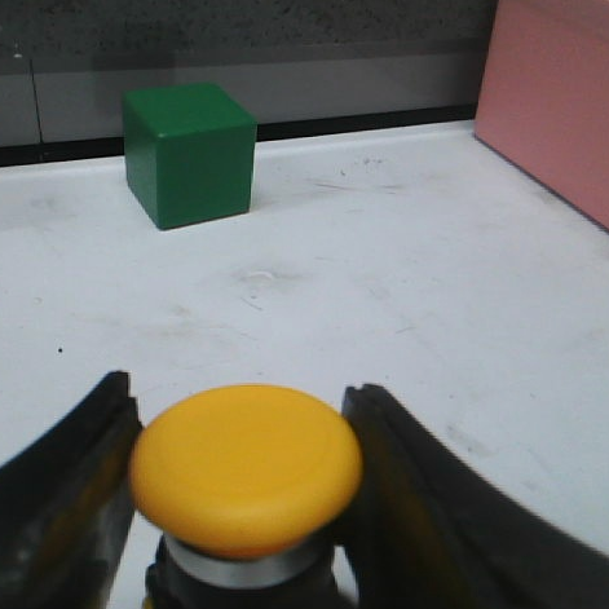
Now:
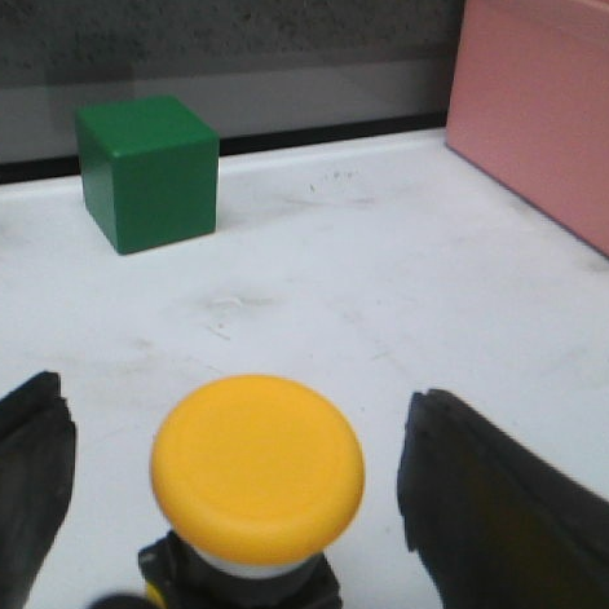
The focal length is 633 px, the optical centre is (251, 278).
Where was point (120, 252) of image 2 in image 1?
[160, 227]
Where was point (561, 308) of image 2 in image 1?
[581, 293]
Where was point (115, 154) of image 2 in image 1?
[160, 135]
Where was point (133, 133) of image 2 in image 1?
[177, 115]
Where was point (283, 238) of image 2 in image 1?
[314, 220]
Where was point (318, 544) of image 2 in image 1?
moved
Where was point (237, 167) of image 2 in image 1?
[272, 151]
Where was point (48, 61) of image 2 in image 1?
[98, 47]
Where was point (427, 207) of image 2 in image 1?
[454, 195]
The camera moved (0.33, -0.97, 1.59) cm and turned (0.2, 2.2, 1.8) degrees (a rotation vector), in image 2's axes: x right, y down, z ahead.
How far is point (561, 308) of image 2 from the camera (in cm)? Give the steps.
In image 1: (581, 293)
Lens distortion: small
Without the rotation = (581, 293) rotated by (-0.2, -2.2, -1.8) degrees = (551, 285)
Parallax in y = 285 - 308 = -23 px
Pixels from centre = 285 - 278 = 7 px
Depth = (focal length · move down - pixels from centre · move ahead) / parallax = (633 · (-0.97) - 7 · 1.59) / (-23) = (-614.01 - 11.13) / (-23) = -625.14 / (-23) = 27.2 cm
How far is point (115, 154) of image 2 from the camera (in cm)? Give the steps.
In image 1: (160, 135)
Lens distortion: small
Without the rotation = (160, 135) rotated by (-0.2, -2.2, -1.8) degrees = (131, 140)
Parallax in x = 131 - 115 = 16 px
Pixels from centre = 131 - 251 = -120 px
Depth = (focal length · move right - pixels from centre · move ahead) / parallax = (633 · 0.33 - (-120) · 1.59) / 16 = (208.89 - (-190.8)) / 16 = 399.69 / 16 = 25.0 cm
